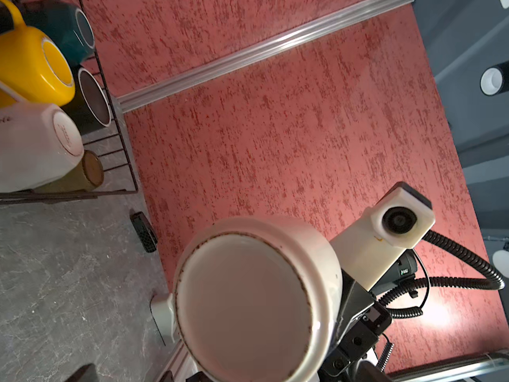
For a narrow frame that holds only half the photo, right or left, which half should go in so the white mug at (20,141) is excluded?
right
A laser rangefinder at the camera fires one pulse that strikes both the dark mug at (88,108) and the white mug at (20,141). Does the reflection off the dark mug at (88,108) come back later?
yes
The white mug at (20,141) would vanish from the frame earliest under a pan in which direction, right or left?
right
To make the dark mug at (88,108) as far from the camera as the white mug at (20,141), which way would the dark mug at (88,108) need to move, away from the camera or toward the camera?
toward the camera
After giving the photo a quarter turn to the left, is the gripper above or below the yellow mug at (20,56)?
above
